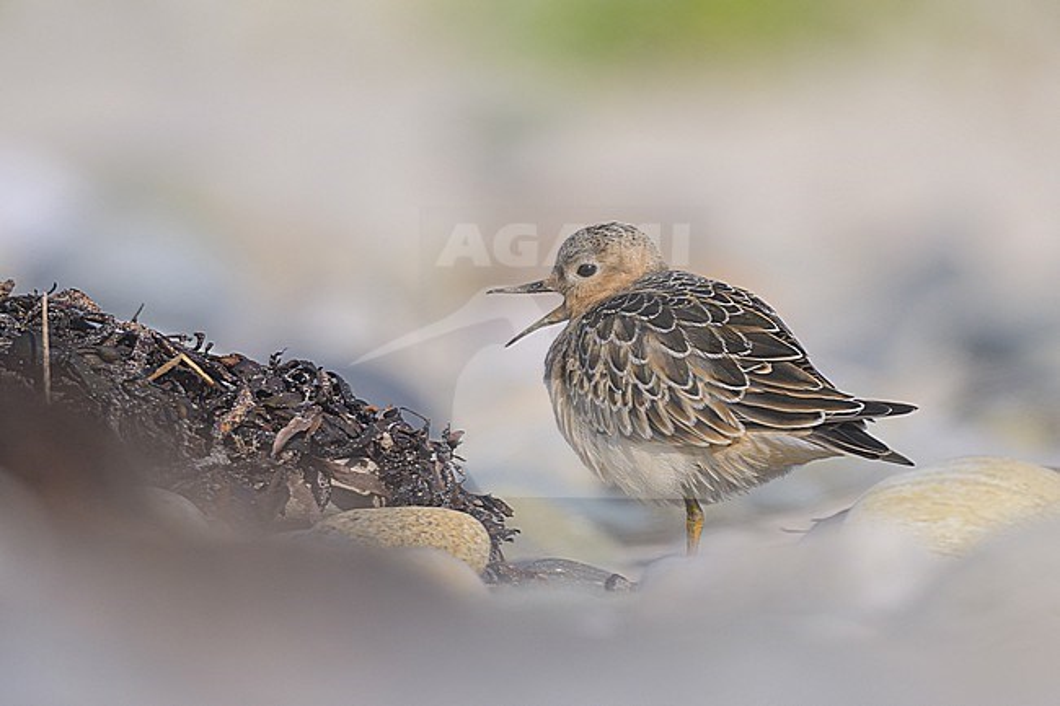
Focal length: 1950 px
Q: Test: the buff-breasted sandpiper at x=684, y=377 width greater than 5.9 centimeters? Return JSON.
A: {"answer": true}
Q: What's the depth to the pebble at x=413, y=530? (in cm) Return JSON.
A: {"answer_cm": 66.8}
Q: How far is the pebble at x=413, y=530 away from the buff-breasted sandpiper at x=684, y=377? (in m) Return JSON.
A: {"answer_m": 0.109}
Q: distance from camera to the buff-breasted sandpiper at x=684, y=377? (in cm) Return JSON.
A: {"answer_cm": 68.3}
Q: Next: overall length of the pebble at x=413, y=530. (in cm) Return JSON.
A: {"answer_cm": 5.9}
